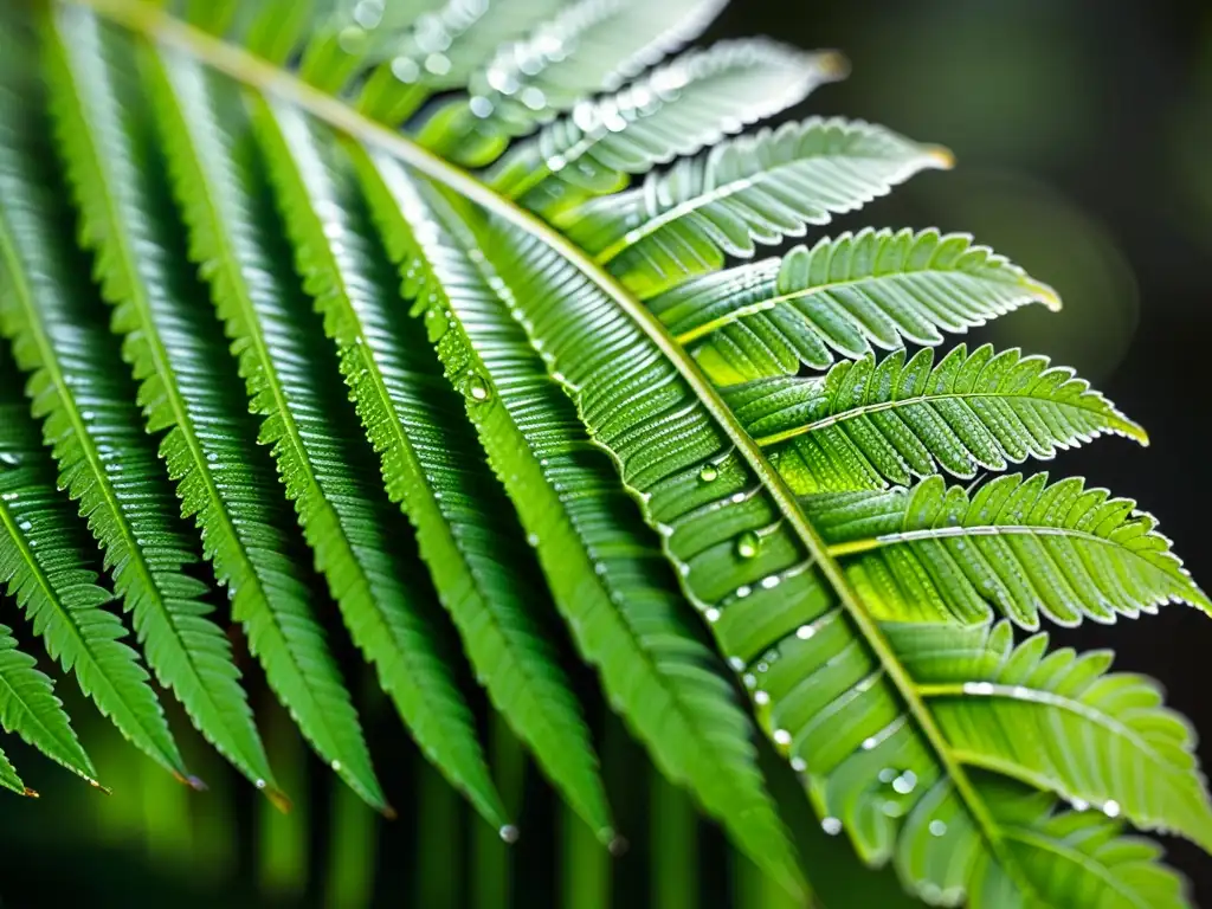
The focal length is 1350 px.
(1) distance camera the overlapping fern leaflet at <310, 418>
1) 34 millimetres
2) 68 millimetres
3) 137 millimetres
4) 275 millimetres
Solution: 3) 137 millimetres
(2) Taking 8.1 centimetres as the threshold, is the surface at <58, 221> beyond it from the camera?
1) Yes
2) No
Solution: 1) Yes
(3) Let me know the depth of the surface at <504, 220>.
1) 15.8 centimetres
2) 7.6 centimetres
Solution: 1) 15.8 centimetres
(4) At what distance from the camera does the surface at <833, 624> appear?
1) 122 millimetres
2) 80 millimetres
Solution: 1) 122 millimetres
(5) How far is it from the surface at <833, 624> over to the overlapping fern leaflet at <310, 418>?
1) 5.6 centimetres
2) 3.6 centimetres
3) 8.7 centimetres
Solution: 1) 5.6 centimetres
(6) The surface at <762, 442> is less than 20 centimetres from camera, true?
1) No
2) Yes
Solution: 2) Yes
